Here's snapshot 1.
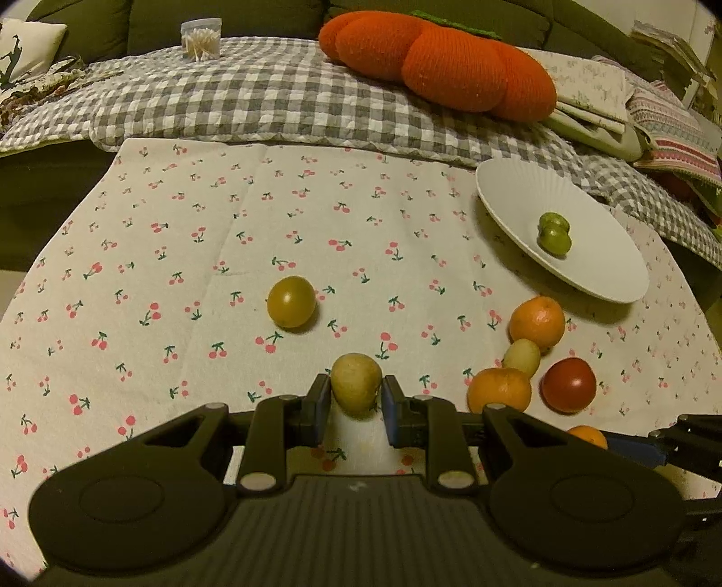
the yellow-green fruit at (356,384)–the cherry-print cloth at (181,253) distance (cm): 16.7
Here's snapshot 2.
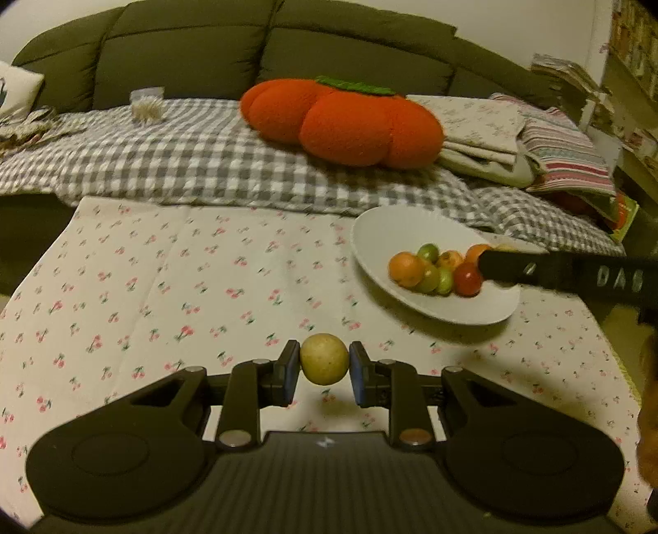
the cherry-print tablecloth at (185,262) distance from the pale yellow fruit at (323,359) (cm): 22.8
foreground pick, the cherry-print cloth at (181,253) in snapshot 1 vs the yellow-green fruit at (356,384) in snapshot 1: yellow-green fruit
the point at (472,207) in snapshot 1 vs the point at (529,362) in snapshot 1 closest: point at (529,362) in snapshot 1
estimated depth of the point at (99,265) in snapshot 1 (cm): 20.0
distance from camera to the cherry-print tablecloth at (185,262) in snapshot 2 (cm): 30.3
